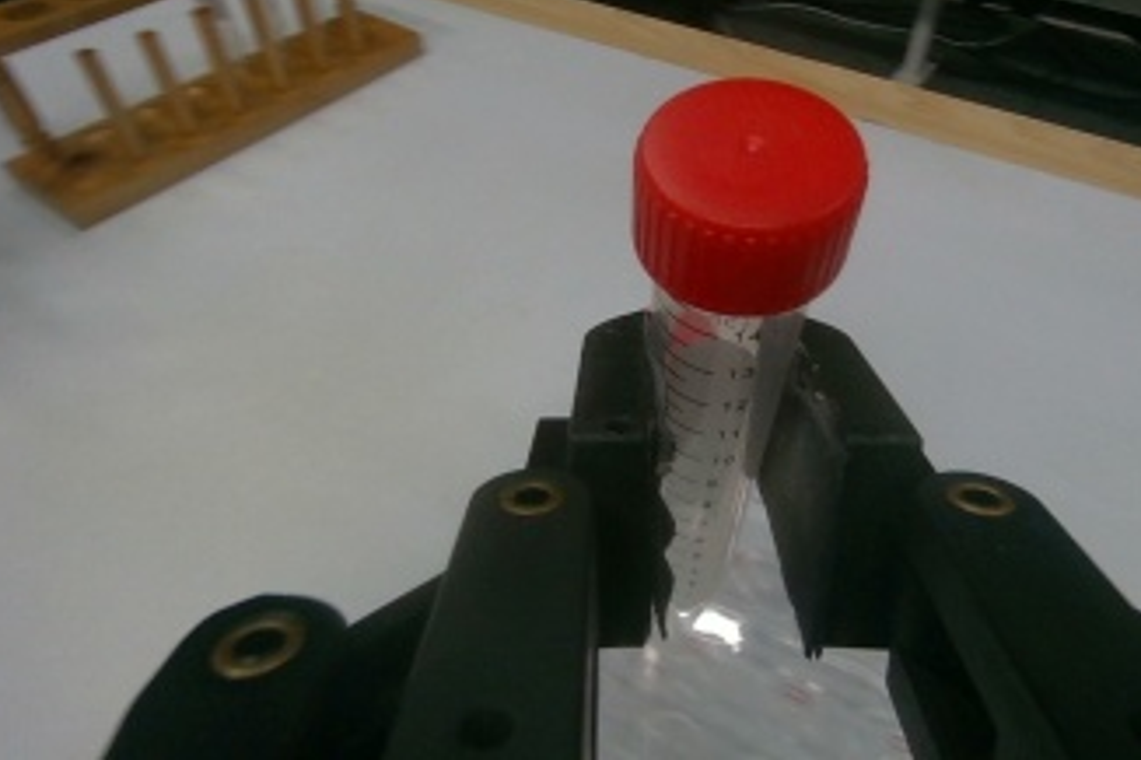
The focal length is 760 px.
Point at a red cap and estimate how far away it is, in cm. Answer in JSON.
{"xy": [754, 169], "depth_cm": 6.4}
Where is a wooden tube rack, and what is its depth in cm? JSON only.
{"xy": [103, 166], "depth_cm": 39.8}
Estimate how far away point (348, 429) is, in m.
0.30
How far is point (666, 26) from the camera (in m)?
0.60
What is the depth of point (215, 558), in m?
0.26
